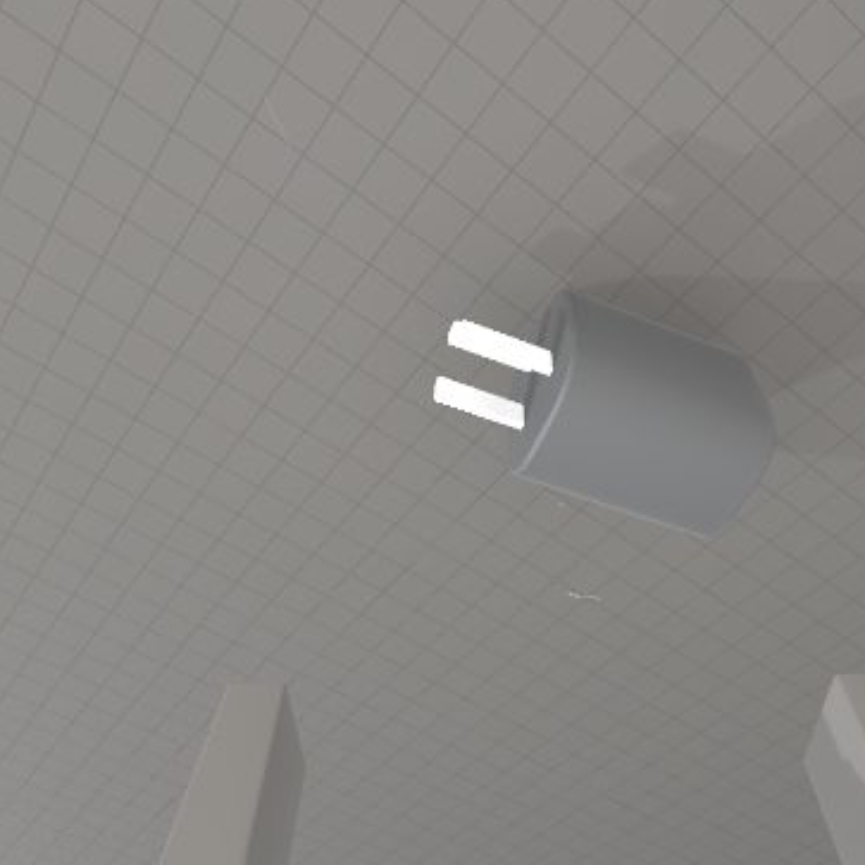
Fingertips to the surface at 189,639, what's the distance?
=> 14.4 centimetres.
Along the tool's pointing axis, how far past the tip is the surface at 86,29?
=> 8.2 centimetres.
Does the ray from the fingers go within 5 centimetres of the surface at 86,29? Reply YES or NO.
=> NO.
